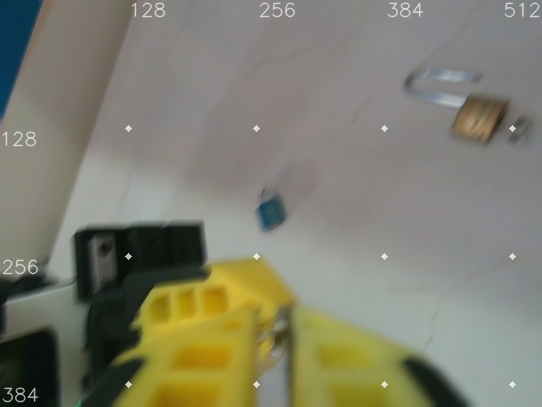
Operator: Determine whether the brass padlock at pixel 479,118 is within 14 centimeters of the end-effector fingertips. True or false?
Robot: false
